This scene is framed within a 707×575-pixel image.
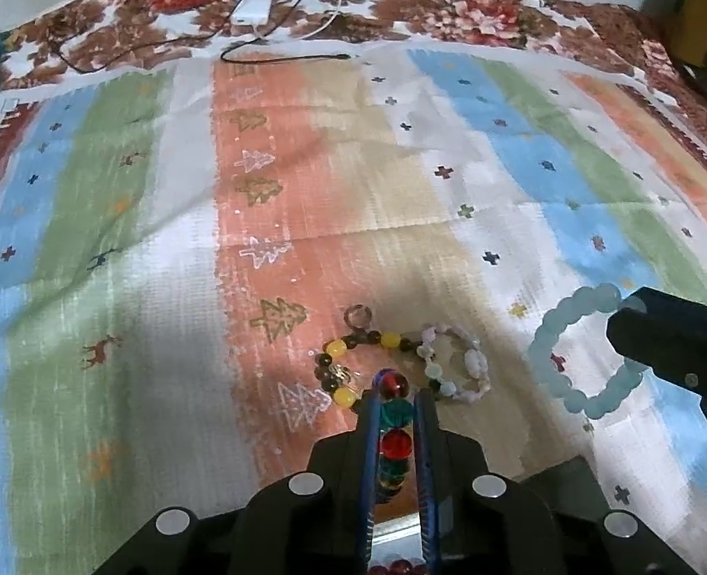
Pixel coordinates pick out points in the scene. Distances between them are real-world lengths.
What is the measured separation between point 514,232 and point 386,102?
262 mm

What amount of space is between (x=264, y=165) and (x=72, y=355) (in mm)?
261

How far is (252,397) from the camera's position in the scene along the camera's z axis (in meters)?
0.271

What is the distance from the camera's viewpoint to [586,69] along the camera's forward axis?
0.757 metres

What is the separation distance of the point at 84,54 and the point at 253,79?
370mm

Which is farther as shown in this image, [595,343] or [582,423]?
[595,343]

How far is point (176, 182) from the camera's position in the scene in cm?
39.2

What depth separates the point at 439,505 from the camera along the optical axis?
7.2 centimetres

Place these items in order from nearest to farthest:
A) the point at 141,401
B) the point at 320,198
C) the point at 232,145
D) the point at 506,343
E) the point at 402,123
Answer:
1. the point at 141,401
2. the point at 506,343
3. the point at 320,198
4. the point at 232,145
5. the point at 402,123

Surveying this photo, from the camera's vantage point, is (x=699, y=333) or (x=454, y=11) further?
(x=454, y=11)

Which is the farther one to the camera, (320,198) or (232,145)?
(232,145)

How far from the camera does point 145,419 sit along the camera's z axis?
0.823 ft

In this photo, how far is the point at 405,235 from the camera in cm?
37.3

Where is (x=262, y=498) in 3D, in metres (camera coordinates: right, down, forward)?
(-0.018, 0.040, 0.073)

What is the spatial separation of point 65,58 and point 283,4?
42.8 centimetres

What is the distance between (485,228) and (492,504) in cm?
34.8

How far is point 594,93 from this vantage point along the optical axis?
26.64 inches

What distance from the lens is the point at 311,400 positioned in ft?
0.899

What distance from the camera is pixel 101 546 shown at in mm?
190

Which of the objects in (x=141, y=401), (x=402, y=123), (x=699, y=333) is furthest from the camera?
(x=402, y=123)

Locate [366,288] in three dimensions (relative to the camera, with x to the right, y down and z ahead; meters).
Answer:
(0.010, 0.001, 0.334)

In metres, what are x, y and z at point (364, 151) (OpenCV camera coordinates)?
(0.010, -0.145, 0.442)

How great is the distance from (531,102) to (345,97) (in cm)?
29.8
